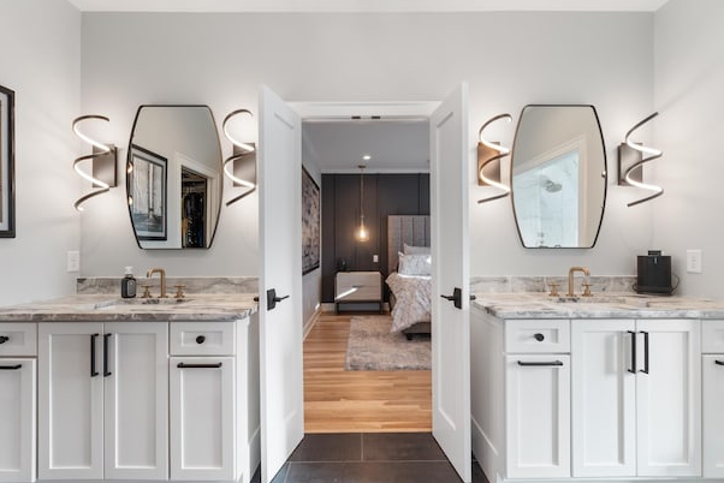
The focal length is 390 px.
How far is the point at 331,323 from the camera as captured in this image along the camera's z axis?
633cm

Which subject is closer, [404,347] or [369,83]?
[369,83]

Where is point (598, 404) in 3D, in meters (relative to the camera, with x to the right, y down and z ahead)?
(1.18, 0.81, 1.94)

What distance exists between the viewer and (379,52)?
8.62 feet

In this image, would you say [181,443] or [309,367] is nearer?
[181,443]

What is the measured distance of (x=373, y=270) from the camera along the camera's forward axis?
7.76 metres

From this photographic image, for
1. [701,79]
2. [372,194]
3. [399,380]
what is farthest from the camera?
[372,194]

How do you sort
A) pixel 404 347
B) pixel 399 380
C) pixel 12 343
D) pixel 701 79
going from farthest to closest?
pixel 404 347 > pixel 399 380 > pixel 701 79 > pixel 12 343

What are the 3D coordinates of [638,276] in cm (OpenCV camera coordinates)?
(179, 23, 254)

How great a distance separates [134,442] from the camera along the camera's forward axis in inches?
75.6

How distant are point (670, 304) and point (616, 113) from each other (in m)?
1.32

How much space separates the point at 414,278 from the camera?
221 inches

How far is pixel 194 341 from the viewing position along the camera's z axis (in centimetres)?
194

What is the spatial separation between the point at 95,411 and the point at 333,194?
20.4 feet

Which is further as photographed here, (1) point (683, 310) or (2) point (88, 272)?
(2) point (88, 272)

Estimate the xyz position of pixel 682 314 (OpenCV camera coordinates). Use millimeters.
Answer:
(1587, 361, 1934)

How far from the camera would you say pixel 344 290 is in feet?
23.9

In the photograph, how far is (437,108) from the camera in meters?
2.52

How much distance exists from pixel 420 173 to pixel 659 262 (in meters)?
5.62

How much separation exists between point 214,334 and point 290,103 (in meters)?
1.56

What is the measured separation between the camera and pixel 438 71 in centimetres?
263

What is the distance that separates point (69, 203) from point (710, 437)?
12.7 feet

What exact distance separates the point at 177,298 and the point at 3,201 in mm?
1015
